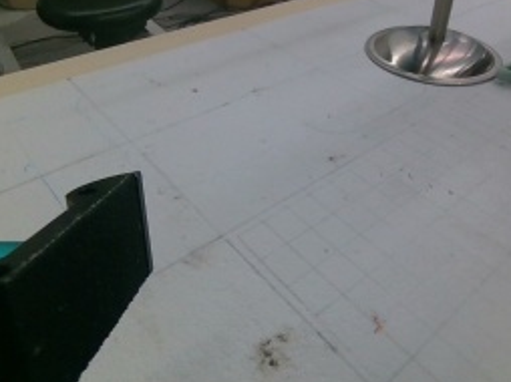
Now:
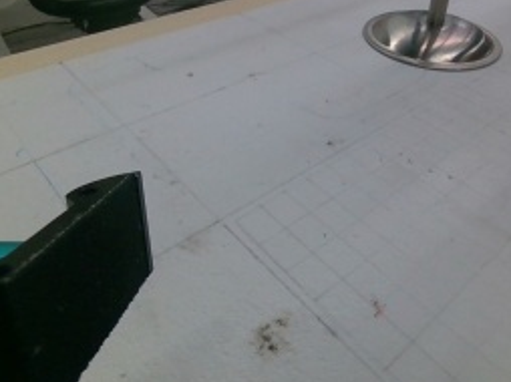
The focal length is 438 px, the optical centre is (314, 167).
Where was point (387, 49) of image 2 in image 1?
[389, 65]
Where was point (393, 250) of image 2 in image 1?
[393, 265]
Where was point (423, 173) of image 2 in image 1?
[424, 189]
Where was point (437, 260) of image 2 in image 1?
[437, 275]
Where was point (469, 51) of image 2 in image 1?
[470, 66]
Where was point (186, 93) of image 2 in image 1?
[190, 109]
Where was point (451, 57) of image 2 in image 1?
[452, 72]
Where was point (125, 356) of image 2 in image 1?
[128, 371]
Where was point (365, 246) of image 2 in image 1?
[365, 261]
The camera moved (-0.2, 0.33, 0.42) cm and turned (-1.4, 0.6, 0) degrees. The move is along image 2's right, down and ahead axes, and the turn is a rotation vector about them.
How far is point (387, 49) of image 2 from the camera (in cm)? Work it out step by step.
Same point in image 1: (389, 65)
Lens distortion: small
Without the rotation = (389, 65) rotated by (1.4, -0.6, 0) degrees = (385, 54)
Disparity in y = 54 − 49 = 5 px, too small to triangulate
Estimated depth ≈ 45.1 cm
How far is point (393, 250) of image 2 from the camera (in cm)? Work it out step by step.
Same point in image 1: (393, 265)
Lens distortion: small
Without the rotation = (393, 265) rotated by (1.4, -0.6, 0) degrees = (388, 254)
Disparity in x = 388 − 393 = -5 px, too small to triangulate
Estimated depth ≈ 25.5 cm
